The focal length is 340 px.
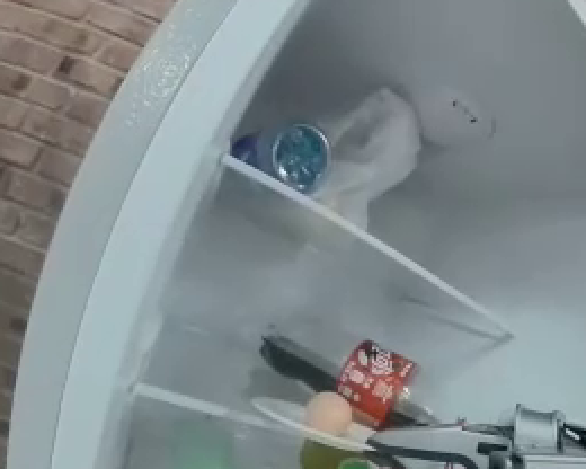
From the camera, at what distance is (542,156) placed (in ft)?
1.252

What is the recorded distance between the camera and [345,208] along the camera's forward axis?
0.430 m

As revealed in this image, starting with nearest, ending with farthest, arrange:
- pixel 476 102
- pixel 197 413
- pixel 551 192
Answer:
pixel 476 102 → pixel 551 192 → pixel 197 413

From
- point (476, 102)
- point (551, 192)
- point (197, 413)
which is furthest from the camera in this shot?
point (197, 413)

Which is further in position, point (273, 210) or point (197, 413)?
point (197, 413)

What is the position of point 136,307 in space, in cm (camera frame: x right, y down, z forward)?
(-6.1, 2.5, 12.6)

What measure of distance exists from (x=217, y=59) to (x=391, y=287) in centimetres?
57.8

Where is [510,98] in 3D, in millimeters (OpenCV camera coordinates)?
(224, -161, 335)

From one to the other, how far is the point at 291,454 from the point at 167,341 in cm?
29.7

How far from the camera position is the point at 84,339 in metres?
0.120

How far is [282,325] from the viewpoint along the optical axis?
0.579 m

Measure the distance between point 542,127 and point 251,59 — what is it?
0.359 metres

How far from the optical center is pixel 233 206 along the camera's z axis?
0.554m

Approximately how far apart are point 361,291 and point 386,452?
0.425m

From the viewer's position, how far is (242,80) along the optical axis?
0.464 ft

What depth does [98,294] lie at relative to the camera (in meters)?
0.122

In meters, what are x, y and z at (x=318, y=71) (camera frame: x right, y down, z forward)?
(0.029, -0.213, 0.452)

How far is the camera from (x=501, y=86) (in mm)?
330

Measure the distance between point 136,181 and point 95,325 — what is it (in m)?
0.056

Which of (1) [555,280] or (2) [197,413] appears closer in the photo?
(1) [555,280]

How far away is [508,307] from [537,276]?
6.1 cm

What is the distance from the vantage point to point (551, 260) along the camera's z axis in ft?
1.291

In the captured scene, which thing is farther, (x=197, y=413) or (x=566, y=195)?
(x=197, y=413)
